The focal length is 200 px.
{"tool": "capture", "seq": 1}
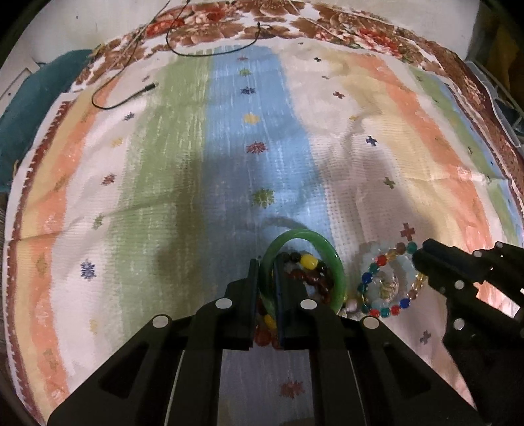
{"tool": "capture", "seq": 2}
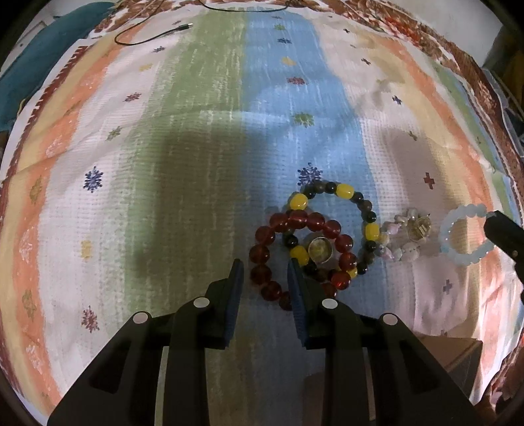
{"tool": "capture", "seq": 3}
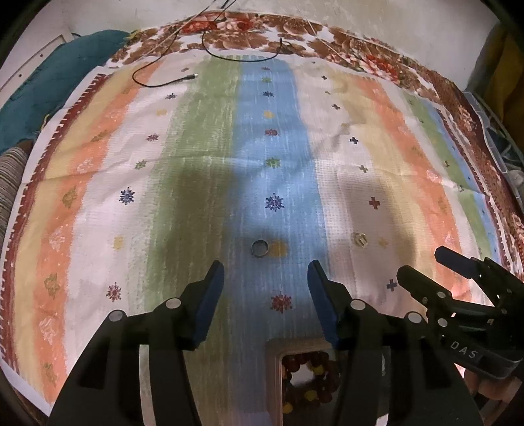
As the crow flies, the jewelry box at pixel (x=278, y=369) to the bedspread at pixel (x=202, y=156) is 0.250 metres.
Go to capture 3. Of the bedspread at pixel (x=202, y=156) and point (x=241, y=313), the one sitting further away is the bedspread at pixel (x=202, y=156).
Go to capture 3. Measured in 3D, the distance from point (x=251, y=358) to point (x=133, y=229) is 0.187 metres.
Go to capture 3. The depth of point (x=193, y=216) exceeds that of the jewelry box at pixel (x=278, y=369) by 0.104 metres.
